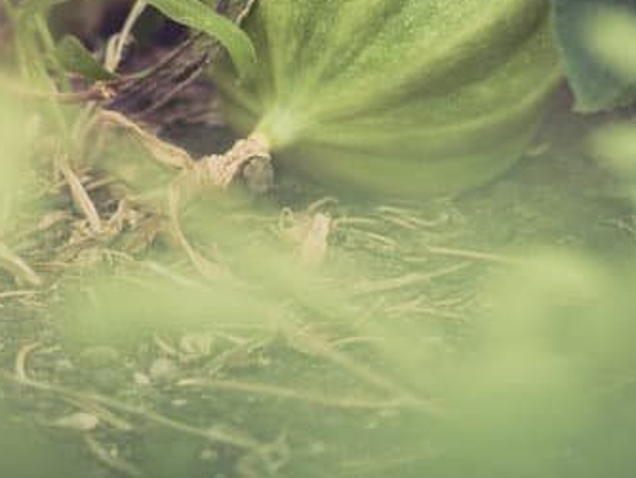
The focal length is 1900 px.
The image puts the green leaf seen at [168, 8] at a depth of 25.3 inches.
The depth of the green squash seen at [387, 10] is 25.9 inches.
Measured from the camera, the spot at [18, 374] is 22.7 inches away.
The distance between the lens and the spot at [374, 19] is 25.9 inches.
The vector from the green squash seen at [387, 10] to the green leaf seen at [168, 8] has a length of 3.0 inches.
